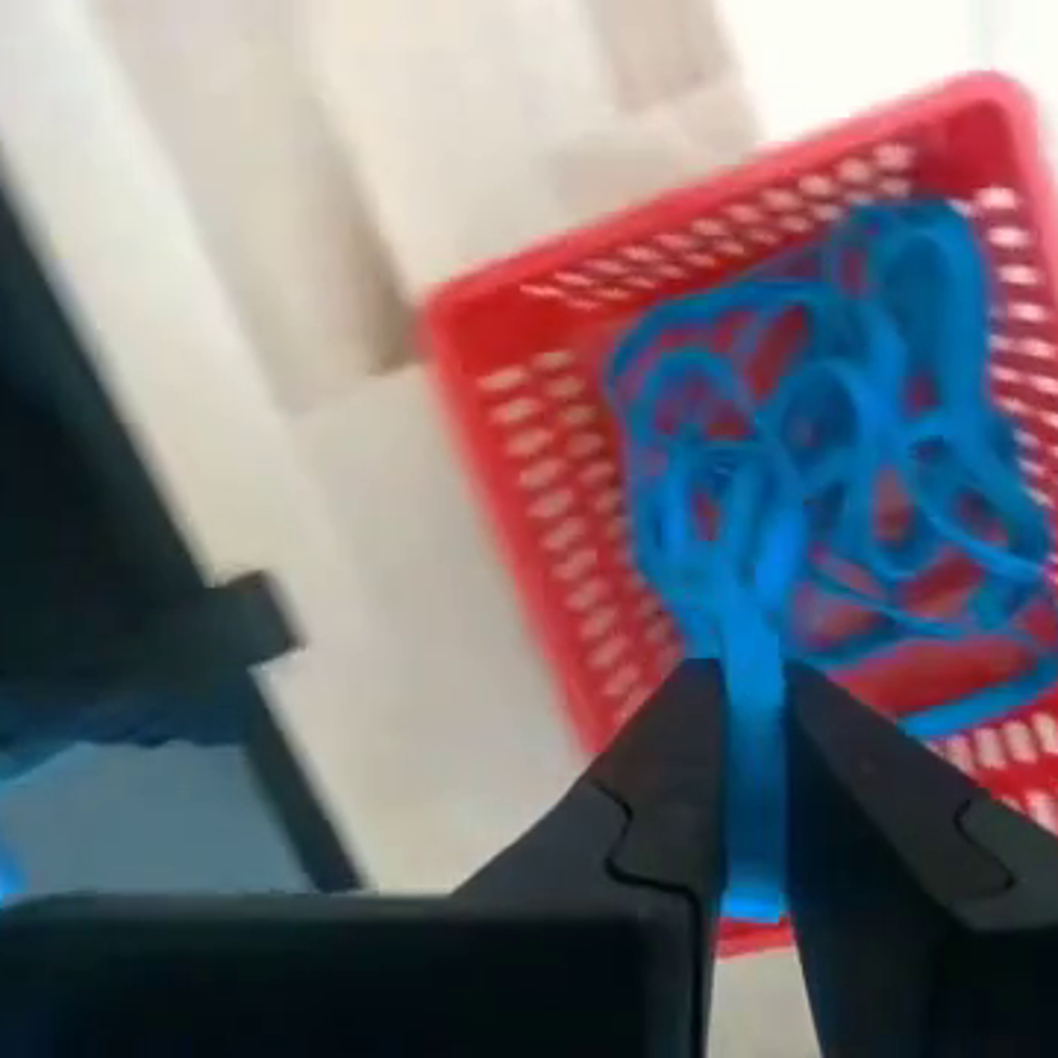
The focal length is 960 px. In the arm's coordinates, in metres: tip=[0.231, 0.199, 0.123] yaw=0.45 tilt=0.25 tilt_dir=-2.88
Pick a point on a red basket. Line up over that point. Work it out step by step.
Red basket: pixel (824, 471)
Spot straight below the gripper: (832, 479)
Gap right in the picture ≈ -0.003 m
Gap up in the picture ≈ 0.001 m
Picture right, in the arm's axes = (cos(yaw), sin(yaw)) = (cos(0.45), sin(0.45)) = (0.900, 0.435)
Picture up, in the arm's axes = (-sin(yaw), cos(yaw)) = (-0.435, 0.900)
Move = gap right * picture right + gap up * picture up = -0.003 * (0.900, 0.435) + 0.001 * (-0.435, 0.900) = (-0.003, 0.000) m
Goal = tip + move = (0.231, 0.199) + (-0.003, 0.000) = (0.228, 0.199) m
Length of the move = sqrt((-0.003)^2 + 0.000^2) = 0.003 m
Lined up already (within 0.02 m)? 0.003 < 0.02, so yes
